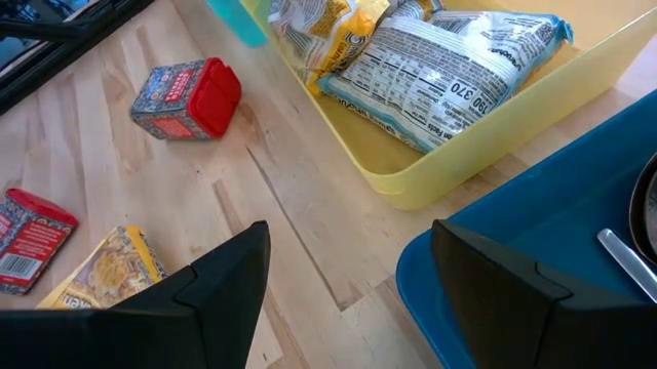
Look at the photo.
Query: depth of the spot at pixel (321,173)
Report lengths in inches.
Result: 10.1 in
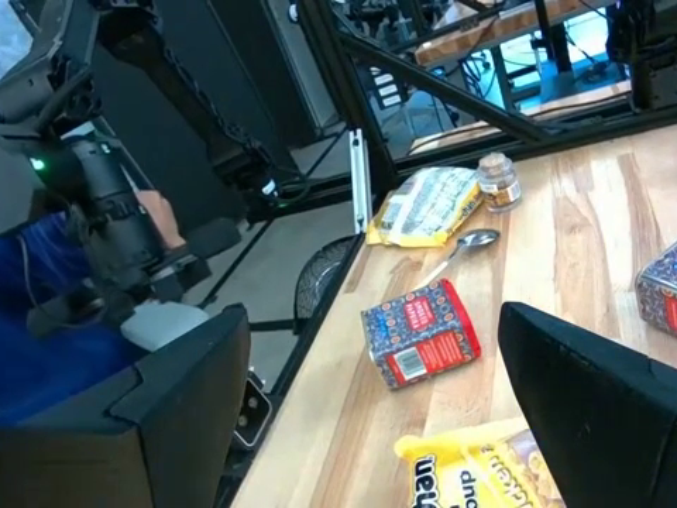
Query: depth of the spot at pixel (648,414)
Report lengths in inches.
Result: 2.6 in
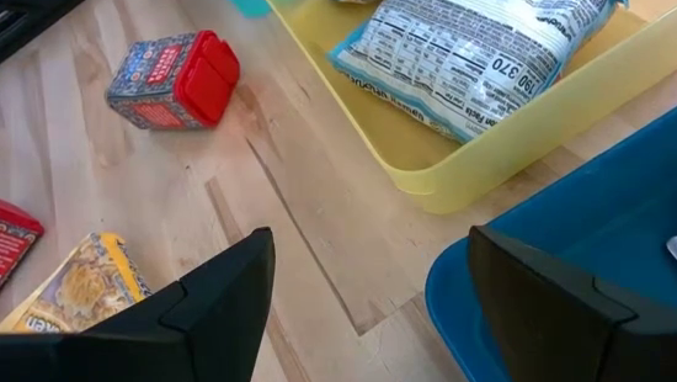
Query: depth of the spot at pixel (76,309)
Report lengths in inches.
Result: 9.0 in
